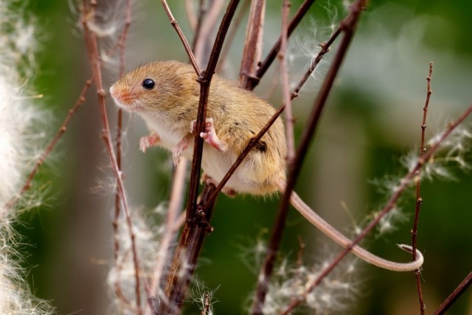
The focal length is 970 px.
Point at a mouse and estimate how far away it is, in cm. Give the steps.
Position in the image: (223, 138)
Edges: (130, 71), (417, 268)
Size in the image = √((417 - 130)² + (268 - 71)²) = 348 px
Real size ≈ 10.2 cm
Depth = focal length · real size / size in the image = 970 · 10.2 / 348 = 28.4 cm
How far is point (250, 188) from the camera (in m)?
0.287
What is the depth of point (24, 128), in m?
0.309
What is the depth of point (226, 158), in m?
0.284
